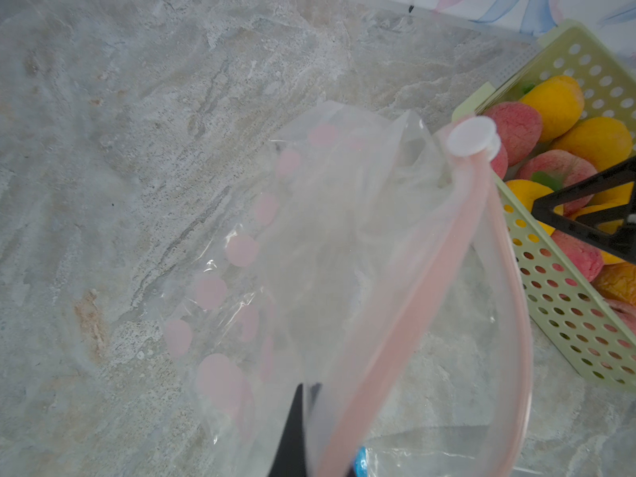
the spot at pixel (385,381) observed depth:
7 cm
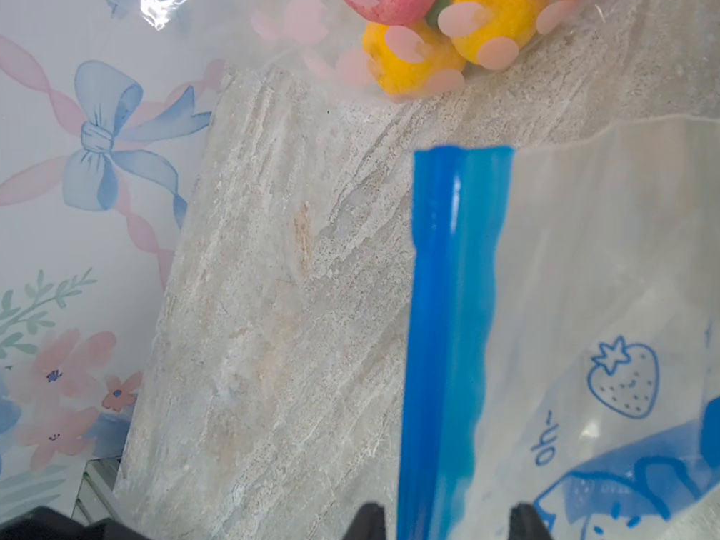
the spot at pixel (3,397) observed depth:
55 cm
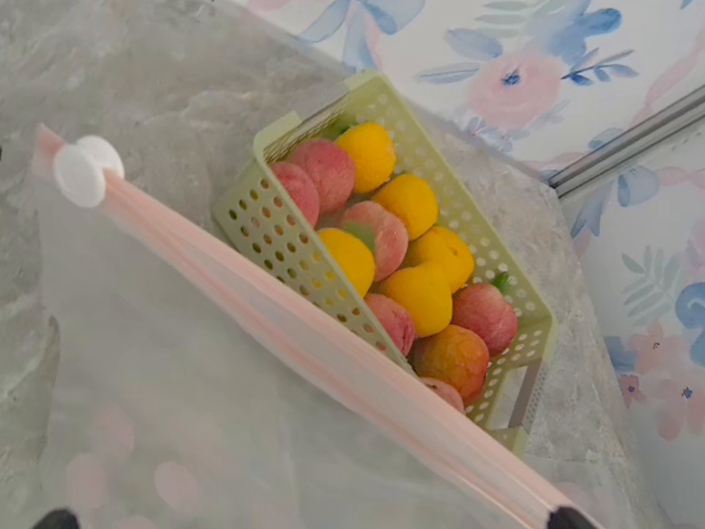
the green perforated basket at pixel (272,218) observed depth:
39 cm
